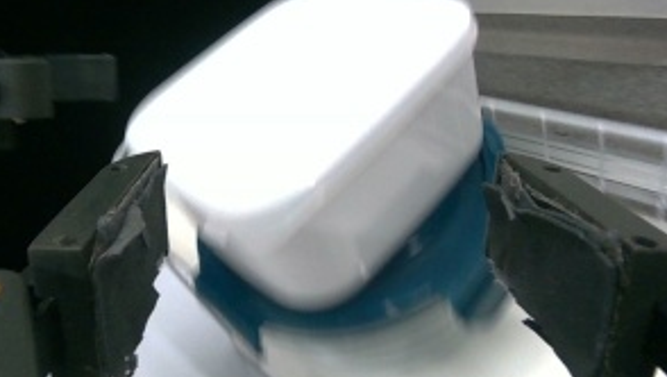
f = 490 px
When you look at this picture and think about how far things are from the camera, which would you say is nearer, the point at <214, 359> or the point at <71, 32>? The point at <214, 359>.
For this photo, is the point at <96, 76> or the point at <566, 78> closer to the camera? The point at <96, 76>.
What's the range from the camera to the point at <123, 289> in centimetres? Approx. 7.6 centimetres.
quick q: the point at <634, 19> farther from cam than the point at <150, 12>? Yep.
